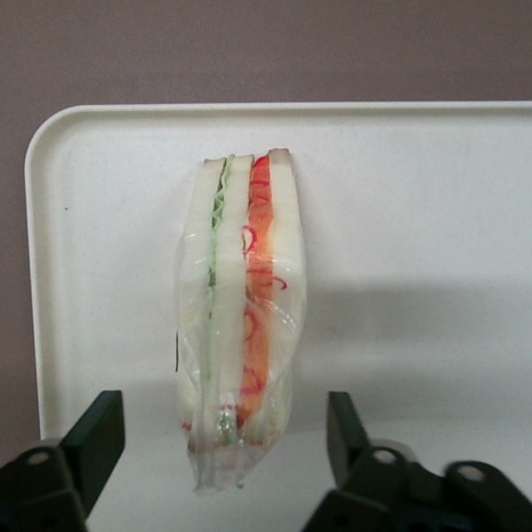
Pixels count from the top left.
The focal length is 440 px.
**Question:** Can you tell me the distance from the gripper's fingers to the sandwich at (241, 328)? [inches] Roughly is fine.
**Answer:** 1

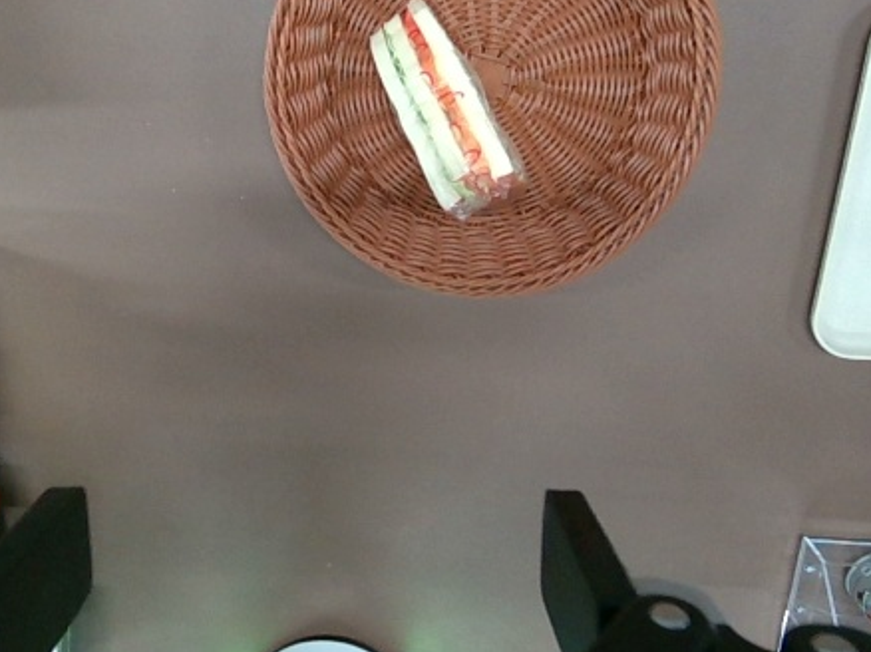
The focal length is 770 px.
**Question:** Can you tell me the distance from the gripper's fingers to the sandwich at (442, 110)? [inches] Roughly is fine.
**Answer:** 13

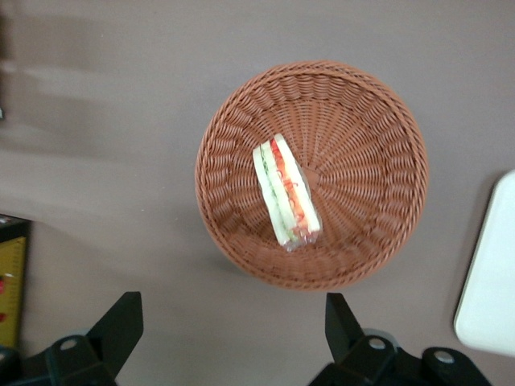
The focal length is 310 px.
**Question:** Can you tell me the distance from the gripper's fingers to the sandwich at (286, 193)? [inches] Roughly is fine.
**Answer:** 8

